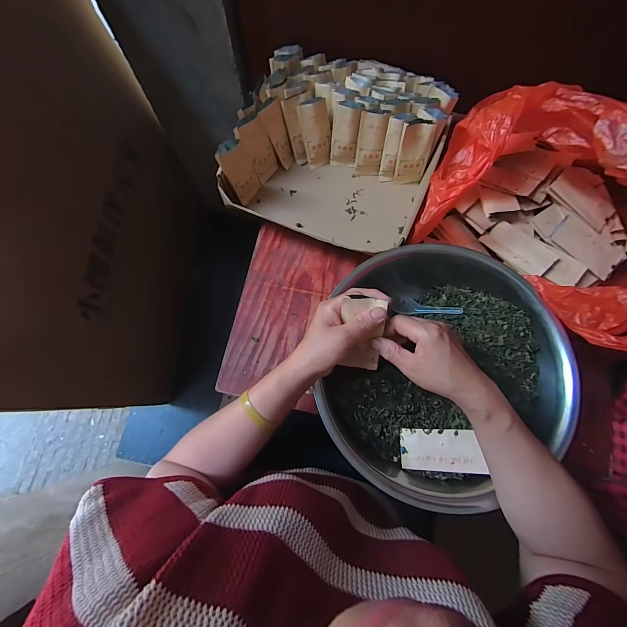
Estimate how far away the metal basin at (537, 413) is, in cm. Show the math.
Opposite edges: (446, 245), (446, 514)
Real size ≈ 39.7 cm
Apparent size = 514 - 245 = 269 px
Focal length ≈ 310 px
Depth = focal length × real size / apparent size = 310 × 39.7 / 269 = 45.8 cm
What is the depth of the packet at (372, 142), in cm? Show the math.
Opposite edges: (376, 109), (365, 175)
Real size ≈ 11.8 cm
Apparent size = √((376 - 365)² + (175 - 109)²) = 67 px
Depth = focal length × real size / apparent size = 310 × 11.8 / 67 = 54.6 cm
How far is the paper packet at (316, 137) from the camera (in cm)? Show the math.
Opposite edges: (310, 98), (324, 165)
Real size ≈ 12.4 cm
Apparent size = √((324 - 310)² + (165 - 98)²) = 68 px
Depth = focal length × real size / apparent size = 310 × 12.4 / 68 = 56.5 cm
